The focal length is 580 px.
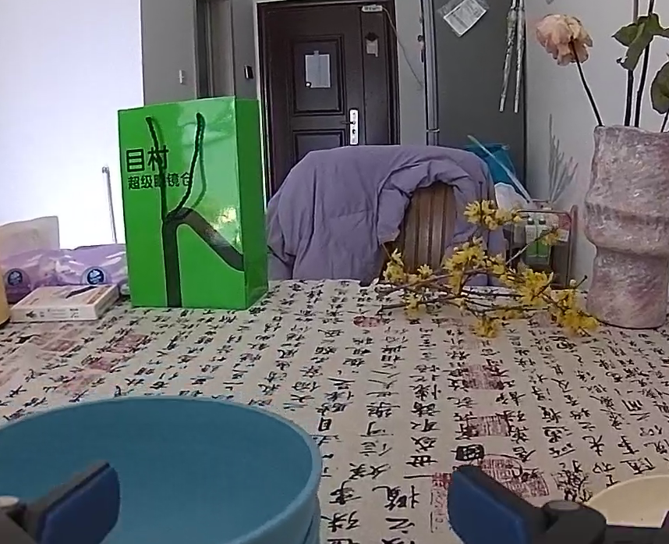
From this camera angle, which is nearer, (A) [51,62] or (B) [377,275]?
(B) [377,275]

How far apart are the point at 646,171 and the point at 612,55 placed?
1255 millimetres

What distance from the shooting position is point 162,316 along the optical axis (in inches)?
27.59

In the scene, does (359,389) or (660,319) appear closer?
(359,389)

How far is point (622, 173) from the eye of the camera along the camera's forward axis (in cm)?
60.8

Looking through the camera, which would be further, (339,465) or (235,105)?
(235,105)

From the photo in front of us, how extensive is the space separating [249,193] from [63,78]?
2625 mm

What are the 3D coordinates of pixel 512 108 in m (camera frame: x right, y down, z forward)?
(0.981, -0.905, 3.004)

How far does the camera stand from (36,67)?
276.6cm

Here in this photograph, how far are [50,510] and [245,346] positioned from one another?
1.669ft

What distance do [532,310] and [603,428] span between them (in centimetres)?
30.0

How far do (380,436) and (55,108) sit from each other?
3.024 m

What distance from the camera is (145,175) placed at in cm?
71.2

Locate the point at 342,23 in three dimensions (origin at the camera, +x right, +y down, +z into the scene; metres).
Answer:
(0.101, -2.139, 4.667)

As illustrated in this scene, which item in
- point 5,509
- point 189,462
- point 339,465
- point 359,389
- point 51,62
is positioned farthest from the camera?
point 51,62

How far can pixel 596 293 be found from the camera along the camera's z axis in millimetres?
672

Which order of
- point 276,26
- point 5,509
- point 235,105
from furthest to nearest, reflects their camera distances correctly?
point 276,26 → point 235,105 → point 5,509

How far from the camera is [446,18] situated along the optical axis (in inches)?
115.67

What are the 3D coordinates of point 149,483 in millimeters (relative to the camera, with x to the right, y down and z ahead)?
(-88, 101, 256)

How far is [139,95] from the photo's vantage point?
2.772 metres

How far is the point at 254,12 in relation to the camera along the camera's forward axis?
184.12 inches

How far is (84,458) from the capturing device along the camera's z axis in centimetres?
23.7

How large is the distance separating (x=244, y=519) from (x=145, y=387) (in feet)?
0.956
